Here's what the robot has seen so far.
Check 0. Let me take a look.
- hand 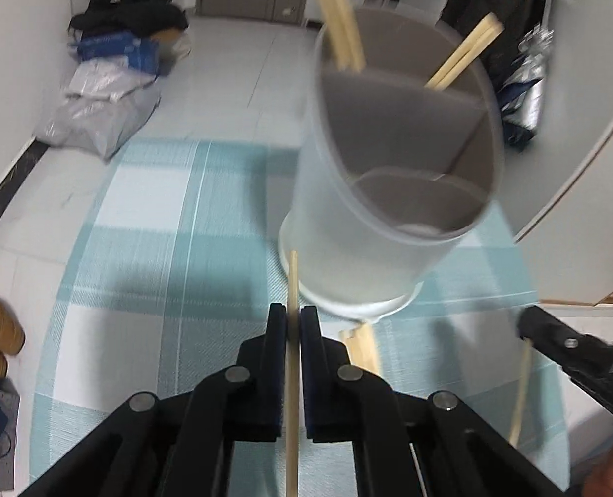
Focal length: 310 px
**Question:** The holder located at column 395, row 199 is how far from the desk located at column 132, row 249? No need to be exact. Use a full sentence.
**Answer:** In the real scene, the desk located at column 132, row 249 and the holder located at column 395, row 199 are separated by 20cm, point to point.

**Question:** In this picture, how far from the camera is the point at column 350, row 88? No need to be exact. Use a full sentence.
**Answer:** The range from the camera to the point at column 350, row 88 is 15cm.

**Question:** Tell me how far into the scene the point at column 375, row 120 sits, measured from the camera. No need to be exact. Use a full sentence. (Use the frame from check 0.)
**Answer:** The camera's distance to the point at column 375, row 120 comes out to 17cm.

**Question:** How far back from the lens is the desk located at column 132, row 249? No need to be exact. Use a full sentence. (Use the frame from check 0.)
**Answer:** The distance between the lens and the desk located at column 132, row 249 is 22cm.

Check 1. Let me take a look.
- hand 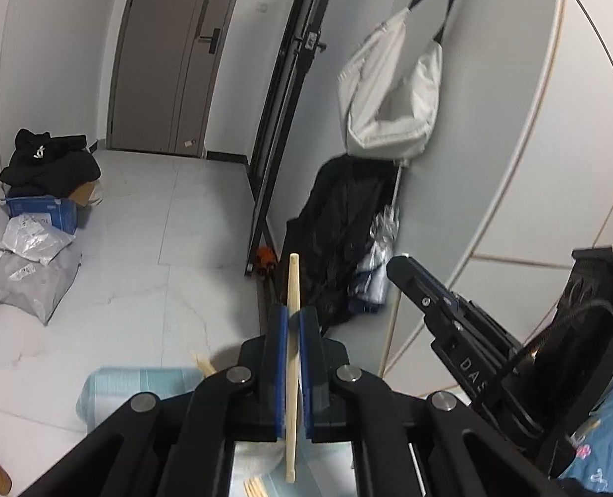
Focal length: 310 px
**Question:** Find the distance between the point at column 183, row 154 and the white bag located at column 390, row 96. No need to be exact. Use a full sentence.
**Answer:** The distance of the point at column 183, row 154 from the white bag located at column 390, row 96 is about 223cm.

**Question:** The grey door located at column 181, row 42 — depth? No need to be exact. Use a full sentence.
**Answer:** Along the camera's viewing axis, the grey door located at column 181, row 42 is 178cm out.

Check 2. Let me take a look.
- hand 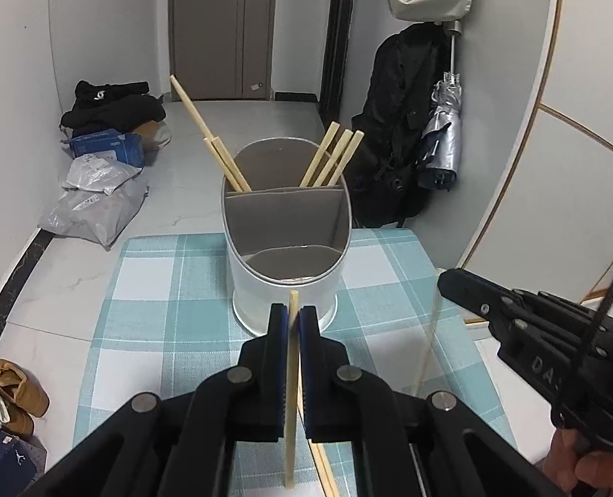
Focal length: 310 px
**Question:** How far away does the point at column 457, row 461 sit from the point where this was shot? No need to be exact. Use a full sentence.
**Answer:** The point at column 457, row 461 appears at a camera distance of 5cm.

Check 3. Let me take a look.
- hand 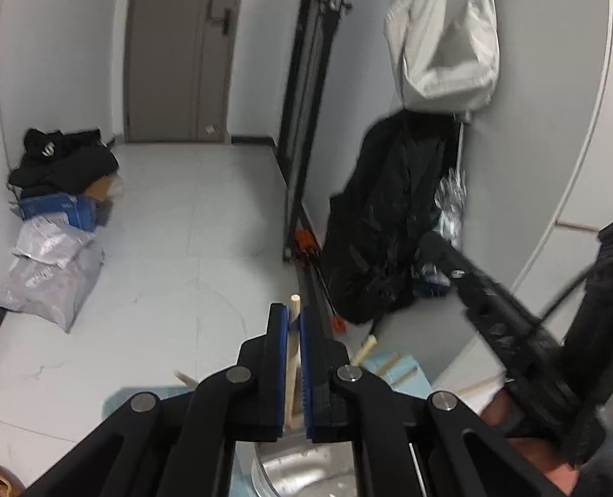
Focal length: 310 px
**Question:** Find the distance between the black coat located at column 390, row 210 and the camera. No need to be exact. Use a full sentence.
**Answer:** The black coat located at column 390, row 210 sits 49cm from the camera.

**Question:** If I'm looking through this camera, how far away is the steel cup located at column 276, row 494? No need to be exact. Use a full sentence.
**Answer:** The steel cup located at column 276, row 494 has a depth from the camera of 17cm.

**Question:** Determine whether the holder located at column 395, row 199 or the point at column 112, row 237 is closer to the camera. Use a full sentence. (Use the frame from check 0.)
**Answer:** Between the holder located at column 395, row 199 and the point at column 112, row 237, the lens is nearest to the holder located at column 395, row 199.

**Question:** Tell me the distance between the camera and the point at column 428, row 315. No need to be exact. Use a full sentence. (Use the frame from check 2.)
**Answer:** Judging by eye, the point at column 428, row 315 is 36cm from the camera.

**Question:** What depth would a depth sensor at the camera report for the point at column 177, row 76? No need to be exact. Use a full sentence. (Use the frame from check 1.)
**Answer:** Measured from the camera, the point at column 177, row 76 is 194cm away.

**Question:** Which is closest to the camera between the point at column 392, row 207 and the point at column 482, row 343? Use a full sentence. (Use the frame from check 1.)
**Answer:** When the point at column 392, row 207 and the point at column 482, row 343 are compared by distance to the camera, the closer is the point at column 482, row 343.

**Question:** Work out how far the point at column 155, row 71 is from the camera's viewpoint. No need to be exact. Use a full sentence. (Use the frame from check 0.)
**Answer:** In camera coordinates, the point at column 155, row 71 has a depth of 105cm.

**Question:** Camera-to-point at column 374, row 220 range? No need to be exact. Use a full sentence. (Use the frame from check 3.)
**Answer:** The point at column 374, row 220 lies at roughly 51cm from the camera.

